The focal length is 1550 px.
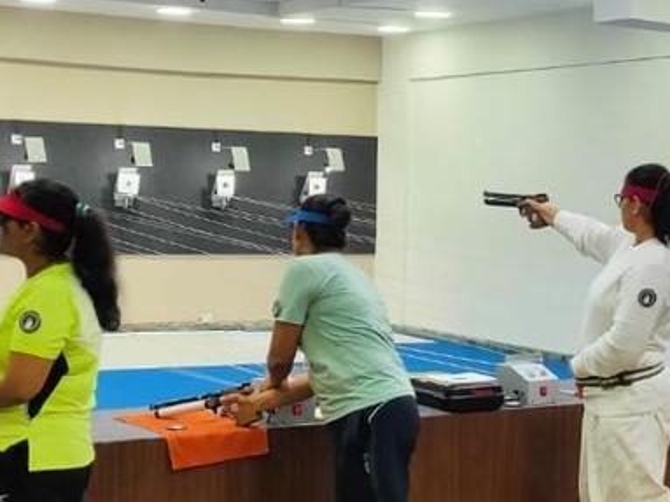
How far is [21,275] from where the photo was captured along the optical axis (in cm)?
1346

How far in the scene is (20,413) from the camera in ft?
11.5

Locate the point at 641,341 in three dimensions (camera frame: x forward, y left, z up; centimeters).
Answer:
(433, -87, -26)

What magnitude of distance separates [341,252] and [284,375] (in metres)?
0.38

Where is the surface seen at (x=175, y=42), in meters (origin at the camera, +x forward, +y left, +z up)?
(14.26, 1.41, 1.86)

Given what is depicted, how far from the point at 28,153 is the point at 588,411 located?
32.2 ft

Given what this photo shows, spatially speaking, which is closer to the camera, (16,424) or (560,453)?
(16,424)

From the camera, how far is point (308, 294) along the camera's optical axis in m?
4.15

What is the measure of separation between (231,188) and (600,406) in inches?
404

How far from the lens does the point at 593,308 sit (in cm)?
447

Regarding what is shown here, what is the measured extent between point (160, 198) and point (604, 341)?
1024 centimetres

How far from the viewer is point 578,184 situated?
40.1 feet

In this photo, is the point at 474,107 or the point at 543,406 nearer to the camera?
the point at 543,406

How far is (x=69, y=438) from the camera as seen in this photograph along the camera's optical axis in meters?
3.53

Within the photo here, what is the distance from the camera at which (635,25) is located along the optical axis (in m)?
9.23

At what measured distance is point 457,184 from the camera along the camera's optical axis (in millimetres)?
13808

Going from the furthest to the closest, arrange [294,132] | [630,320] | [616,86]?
[294,132], [616,86], [630,320]

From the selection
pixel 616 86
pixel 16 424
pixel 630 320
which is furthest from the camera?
pixel 616 86

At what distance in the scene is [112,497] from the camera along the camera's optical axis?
414 cm

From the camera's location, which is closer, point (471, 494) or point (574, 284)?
point (471, 494)

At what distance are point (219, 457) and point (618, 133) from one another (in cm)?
793

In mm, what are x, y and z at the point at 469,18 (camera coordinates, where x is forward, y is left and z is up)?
(13104, -1138, 1954)

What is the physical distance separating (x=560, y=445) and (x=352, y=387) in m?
0.99
